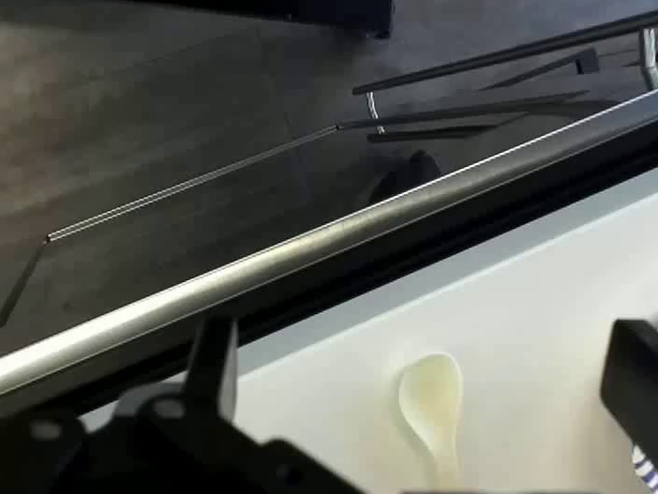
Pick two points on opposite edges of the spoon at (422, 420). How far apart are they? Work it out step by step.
Actual size ~ 3.0 cm
Edge pixels: (404, 420), (458, 421)
Apparent size = sqrt((458 - 404)**2 + (421 - 420)**2) = 54 px
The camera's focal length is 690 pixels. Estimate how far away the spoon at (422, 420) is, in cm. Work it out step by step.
Depth = focal length * actual size / apparent size = 690 * 3.0 / 54 = 38.3 cm
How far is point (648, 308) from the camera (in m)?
0.388
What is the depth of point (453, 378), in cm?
35.9
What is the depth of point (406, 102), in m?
1.080
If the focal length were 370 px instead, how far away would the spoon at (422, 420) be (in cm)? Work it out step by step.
Depth = focal length * actual size / apparent size = 370 * 3.0 / 54 = 20.6 cm
